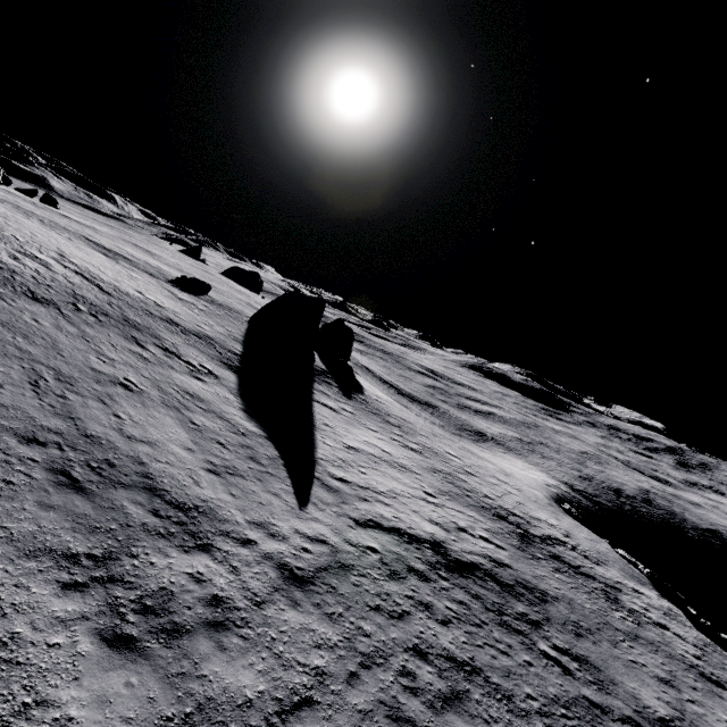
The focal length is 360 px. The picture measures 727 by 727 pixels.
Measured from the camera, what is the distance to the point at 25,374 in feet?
35.7

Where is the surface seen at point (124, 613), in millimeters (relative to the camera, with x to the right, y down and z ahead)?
(-4471, 4683, 6797)

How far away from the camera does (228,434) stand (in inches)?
578

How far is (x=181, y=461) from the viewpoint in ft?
37.9

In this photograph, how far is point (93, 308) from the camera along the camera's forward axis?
18125 mm

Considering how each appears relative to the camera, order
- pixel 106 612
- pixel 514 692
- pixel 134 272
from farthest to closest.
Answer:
pixel 134 272 > pixel 514 692 > pixel 106 612

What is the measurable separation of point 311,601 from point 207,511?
12.4 ft

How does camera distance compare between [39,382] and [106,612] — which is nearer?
[106,612]

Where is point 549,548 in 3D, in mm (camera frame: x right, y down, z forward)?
(10418, 10355, 20391)

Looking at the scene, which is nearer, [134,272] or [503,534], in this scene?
[503,534]

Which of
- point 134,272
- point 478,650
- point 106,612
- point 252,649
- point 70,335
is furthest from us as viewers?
point 134,272

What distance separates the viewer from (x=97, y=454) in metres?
9.82

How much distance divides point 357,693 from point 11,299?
17.8 metres

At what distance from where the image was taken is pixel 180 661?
258 inches

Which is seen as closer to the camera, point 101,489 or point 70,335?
point 101,489

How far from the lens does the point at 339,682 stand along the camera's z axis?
757 cm

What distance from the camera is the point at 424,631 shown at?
1002 centimetres

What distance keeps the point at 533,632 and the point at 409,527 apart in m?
5.26

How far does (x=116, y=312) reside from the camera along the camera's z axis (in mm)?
19328

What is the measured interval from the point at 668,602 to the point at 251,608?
26877mm

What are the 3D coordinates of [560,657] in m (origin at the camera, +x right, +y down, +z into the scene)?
(6.40, 9.53, 11.80)

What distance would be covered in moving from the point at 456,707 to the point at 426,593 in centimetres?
329

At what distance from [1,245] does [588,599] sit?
109 feet
